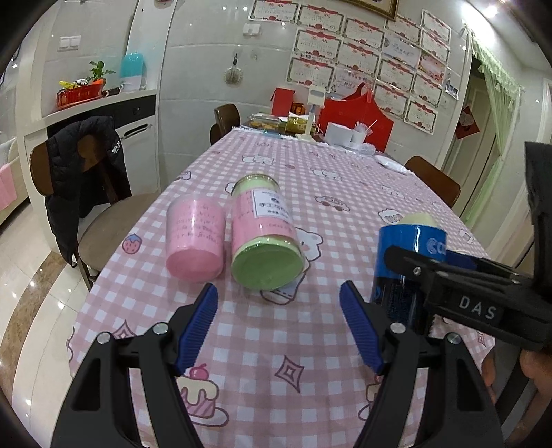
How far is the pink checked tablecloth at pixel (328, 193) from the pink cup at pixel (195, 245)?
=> 325 millimetres
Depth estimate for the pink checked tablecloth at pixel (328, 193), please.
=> 429 millimetres
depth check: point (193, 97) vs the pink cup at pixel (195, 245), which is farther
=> Point (193, 97)
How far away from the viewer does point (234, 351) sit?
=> 153 millimetres
